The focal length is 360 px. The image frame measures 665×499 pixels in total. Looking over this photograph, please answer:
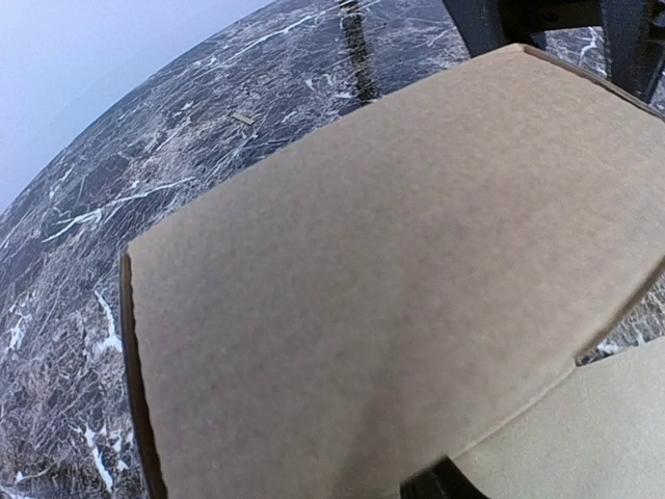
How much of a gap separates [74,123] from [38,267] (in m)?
0.26

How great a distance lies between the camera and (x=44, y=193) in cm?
31.1

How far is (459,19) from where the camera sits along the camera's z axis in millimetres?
98

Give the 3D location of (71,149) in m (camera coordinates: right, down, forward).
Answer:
(-0.314, -0.127, 0.354)

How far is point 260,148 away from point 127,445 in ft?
0.68

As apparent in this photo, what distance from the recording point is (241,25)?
0.45 m

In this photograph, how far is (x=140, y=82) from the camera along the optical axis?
0.44m

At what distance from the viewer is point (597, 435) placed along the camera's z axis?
99 mm

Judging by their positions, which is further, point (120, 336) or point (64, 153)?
point (64, 153)

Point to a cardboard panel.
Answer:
(395, 270)

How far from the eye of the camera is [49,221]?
0.896 ft

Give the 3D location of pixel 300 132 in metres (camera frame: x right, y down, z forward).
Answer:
(-0.016, -0.085, 0.246)

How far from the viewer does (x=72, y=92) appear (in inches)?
14.37

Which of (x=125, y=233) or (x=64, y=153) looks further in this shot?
(x=64, y=153)

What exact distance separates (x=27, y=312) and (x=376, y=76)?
13.58 inches

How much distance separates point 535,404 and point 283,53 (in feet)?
1.23

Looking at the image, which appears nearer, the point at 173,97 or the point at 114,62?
the point at 173,97

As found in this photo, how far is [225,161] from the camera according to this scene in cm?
24.6
